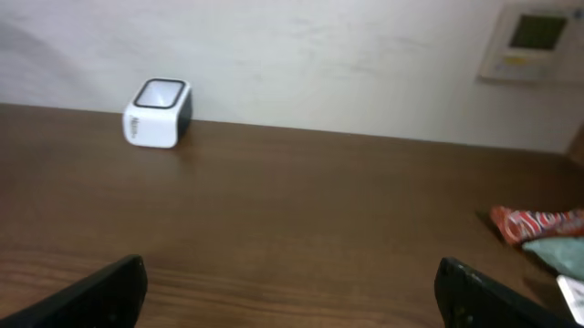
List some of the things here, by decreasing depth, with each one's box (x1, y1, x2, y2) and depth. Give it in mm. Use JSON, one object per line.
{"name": "white wall control panel", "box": [479, 3, 584, 82], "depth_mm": 525}
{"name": "white rectangular object", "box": [122, 78, 193, 148], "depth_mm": 494}
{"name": "red patterned packet", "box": [490, 206, 584, 245], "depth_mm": 355}

